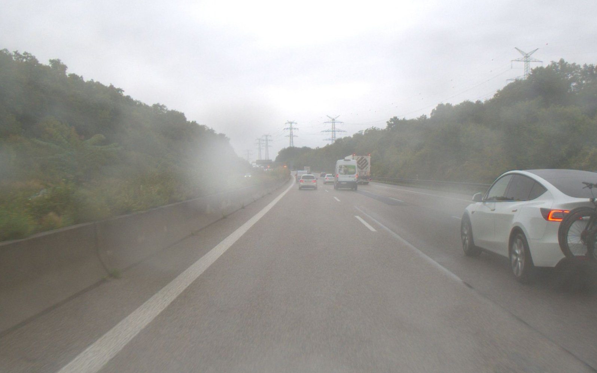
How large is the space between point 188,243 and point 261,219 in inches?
311

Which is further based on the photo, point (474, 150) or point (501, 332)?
point (474, 150)

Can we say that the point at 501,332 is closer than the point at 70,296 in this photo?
Yes

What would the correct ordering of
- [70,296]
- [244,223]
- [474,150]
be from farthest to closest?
1. [474,150]
2. [244,223]
3. [70,296]

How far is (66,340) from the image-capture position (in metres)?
5.65

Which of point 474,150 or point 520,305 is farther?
point 474,150

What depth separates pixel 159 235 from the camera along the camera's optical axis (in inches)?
478

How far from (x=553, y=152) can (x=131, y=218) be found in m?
34.2

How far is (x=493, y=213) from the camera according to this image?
32.8 feet

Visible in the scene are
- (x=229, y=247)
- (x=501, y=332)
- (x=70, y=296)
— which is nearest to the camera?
(x=501, y=332)

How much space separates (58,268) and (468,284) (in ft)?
17.8

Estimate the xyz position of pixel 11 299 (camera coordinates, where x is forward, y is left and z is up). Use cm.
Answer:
(603, 279, -104)

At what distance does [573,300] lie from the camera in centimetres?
663

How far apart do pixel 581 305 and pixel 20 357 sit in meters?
5.70

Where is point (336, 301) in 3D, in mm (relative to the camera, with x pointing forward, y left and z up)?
(7307, -459, -1324)

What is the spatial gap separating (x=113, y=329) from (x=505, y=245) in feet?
20.3

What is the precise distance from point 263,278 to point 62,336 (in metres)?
3.52

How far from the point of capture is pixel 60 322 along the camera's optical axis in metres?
6.40

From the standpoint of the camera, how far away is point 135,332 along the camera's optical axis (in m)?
5.97

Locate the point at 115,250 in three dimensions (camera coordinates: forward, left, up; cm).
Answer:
(936, 278, -92)

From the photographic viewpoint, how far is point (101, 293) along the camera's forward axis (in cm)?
791

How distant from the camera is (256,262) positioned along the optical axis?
416 inches

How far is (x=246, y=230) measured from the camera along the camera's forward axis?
54.6 feet
